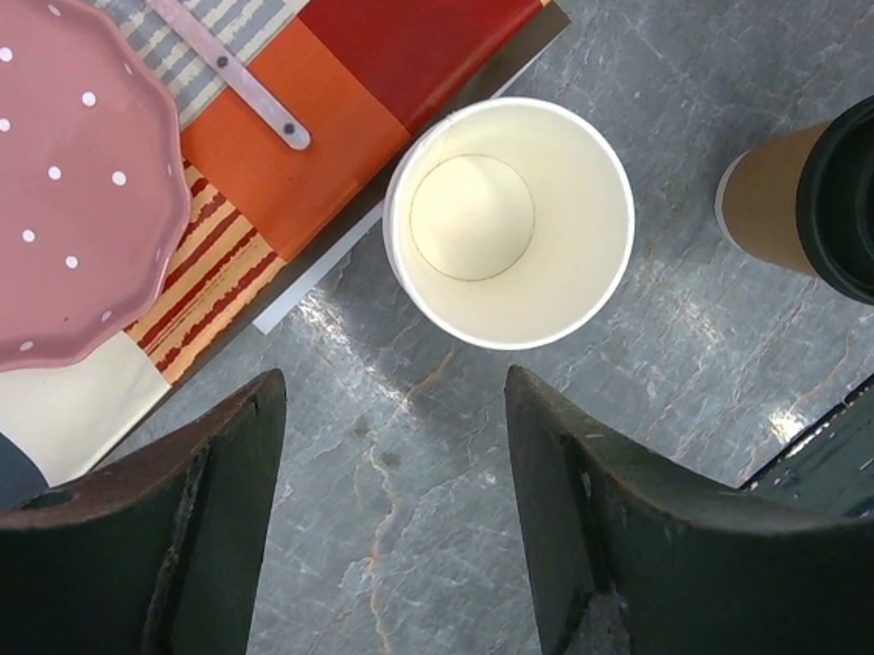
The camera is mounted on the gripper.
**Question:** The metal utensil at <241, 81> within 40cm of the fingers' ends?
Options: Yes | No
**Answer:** Yes

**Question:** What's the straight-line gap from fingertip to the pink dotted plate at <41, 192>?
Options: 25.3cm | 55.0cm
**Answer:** 25.3cm

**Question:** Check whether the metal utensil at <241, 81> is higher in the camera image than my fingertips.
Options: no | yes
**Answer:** yes

